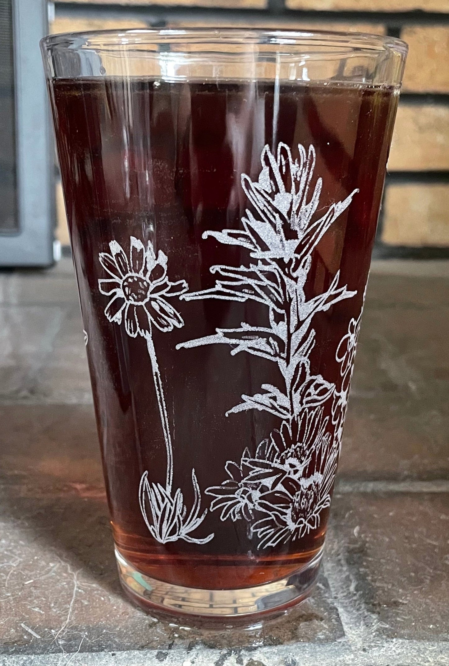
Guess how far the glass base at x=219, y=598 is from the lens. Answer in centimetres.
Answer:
Around 29.1 centimetres.
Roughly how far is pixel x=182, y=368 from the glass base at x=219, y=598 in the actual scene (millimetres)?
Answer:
~68 millimetres
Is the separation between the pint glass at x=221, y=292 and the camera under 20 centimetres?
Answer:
no
